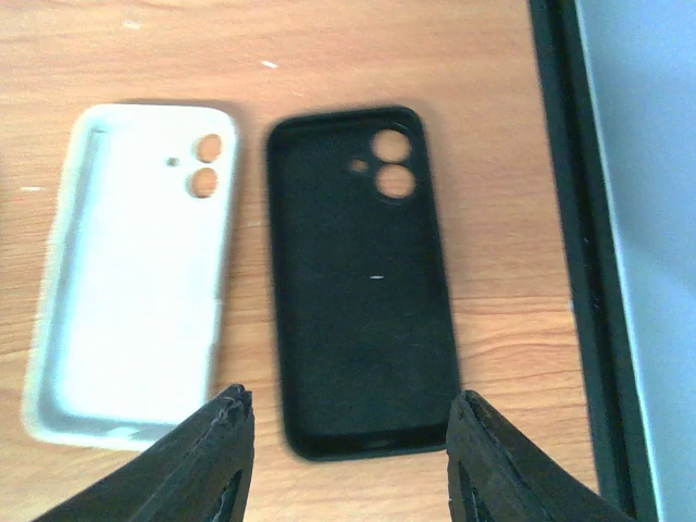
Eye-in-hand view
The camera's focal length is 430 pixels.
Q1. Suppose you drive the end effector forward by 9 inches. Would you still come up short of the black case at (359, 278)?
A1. No

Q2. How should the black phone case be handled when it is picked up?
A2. It should be grasped gently by its side edges so that it is not bent or scratched.

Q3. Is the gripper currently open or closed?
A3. The gripper is open, with its two fingers spread apart.

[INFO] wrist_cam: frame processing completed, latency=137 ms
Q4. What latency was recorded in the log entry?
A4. 137 ms

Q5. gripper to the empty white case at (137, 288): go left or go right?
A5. Left

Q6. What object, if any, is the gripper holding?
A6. The gripper does not appear to be holding anything.

